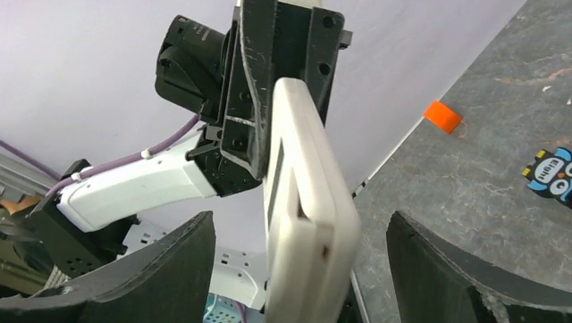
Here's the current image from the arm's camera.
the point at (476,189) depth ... 0.49 meters
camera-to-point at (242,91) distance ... 0.25 meters
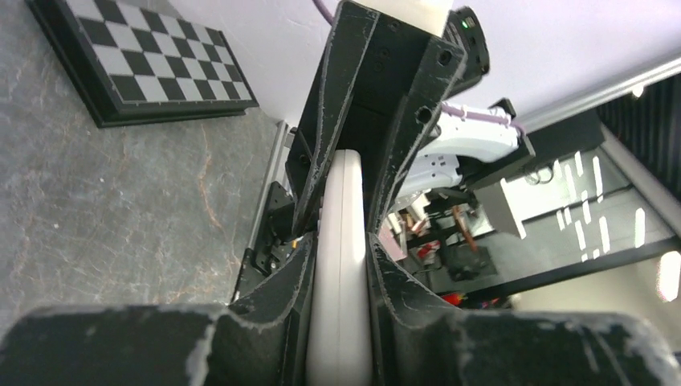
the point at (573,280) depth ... 3.66 meters
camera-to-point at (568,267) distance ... 3.67 meters
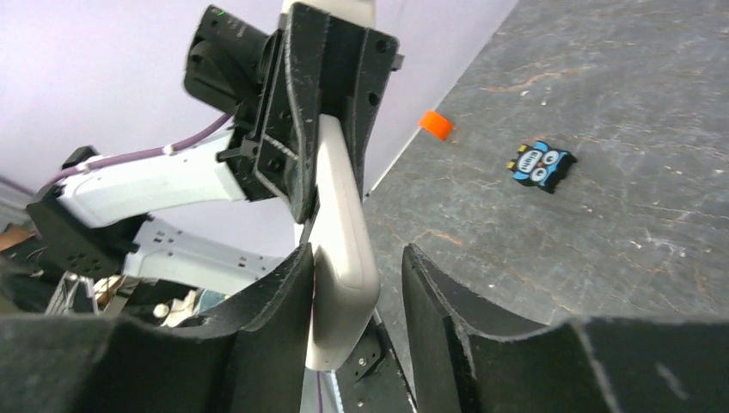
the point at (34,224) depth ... 0.37 meters
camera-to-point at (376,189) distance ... 0.75 meters
